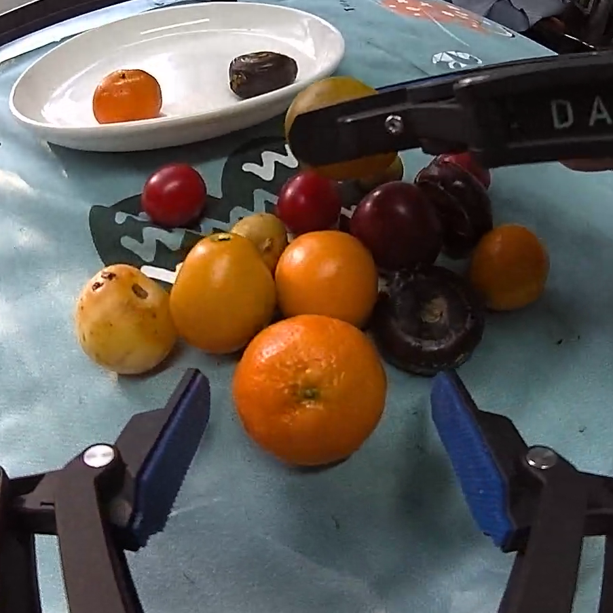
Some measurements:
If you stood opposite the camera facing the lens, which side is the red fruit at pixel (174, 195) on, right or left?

Right

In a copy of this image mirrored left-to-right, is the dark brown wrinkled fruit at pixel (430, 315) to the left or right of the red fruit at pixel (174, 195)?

Left

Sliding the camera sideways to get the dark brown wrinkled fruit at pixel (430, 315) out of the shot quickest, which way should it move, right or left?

Left

